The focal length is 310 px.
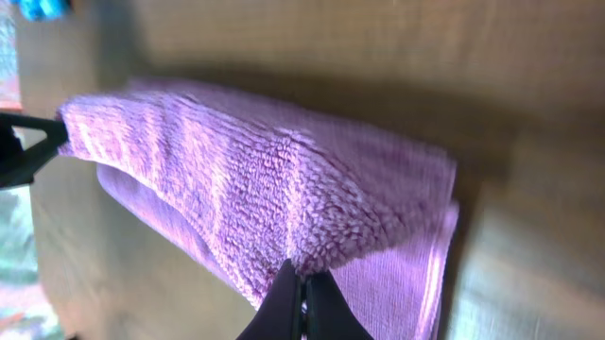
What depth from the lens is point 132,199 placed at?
0.290 metres

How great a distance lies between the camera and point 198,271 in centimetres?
24.2

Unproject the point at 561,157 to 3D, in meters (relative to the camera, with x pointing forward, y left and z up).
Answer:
(0.092, -0.079, 0.003)

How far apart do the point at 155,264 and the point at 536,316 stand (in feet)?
0.982

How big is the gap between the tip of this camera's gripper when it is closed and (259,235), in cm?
3.9

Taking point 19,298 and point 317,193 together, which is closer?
point 317,193

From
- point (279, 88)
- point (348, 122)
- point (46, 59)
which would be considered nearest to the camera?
point (348, 122)

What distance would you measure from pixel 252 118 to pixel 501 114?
10.4 cm

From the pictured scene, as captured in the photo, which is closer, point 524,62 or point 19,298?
point 524,62

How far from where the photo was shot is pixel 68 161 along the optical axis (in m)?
0.480

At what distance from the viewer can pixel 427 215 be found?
11.6 centimetres

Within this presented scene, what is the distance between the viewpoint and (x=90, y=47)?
1.161 ft

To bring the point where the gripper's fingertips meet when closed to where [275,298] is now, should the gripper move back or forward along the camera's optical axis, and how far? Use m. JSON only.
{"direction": "back", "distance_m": 0.026}

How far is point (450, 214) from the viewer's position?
0.114 meters

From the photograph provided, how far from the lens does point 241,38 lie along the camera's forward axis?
0.593 ft

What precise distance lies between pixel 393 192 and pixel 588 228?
0.186ft

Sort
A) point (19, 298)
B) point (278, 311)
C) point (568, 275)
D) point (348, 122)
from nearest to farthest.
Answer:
point (278, 311) < point (568, 275) < point (348, 122) < point (19, 298)

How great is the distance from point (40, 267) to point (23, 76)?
0.478m

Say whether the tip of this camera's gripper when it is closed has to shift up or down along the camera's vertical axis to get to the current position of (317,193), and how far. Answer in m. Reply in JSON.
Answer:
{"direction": "up", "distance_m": 0.026}

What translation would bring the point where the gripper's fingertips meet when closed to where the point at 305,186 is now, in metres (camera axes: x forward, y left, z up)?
(0.018, -0.002, 0.028)

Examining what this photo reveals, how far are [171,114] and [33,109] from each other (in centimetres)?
63.4

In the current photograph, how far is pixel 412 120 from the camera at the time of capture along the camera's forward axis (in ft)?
0.394

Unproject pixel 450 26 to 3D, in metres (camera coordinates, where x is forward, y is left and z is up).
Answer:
(0.108, -0.053, 0.050)

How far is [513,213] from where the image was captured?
10.1 cm

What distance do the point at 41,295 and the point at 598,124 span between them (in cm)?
148.1

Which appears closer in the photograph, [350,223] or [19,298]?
[350,223]

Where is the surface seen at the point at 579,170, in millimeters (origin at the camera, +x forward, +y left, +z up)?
(90, -82, -1)
